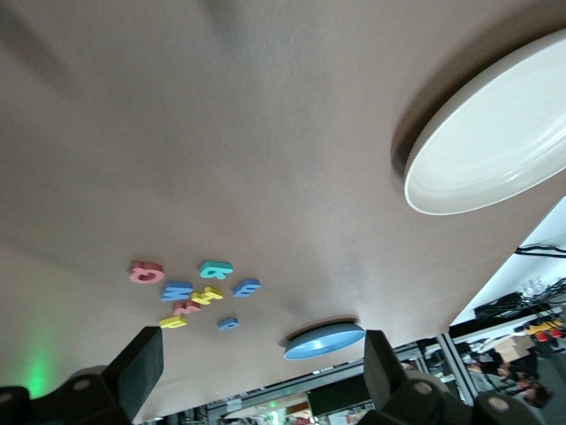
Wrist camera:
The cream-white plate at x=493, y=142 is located 28.3cm from the end effector's fingertips.
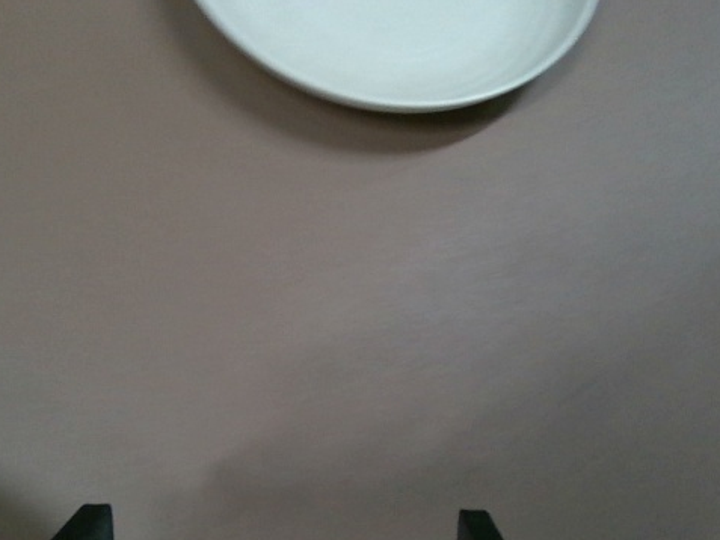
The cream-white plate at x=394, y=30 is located 23.1cm from the end effector's fingertips.
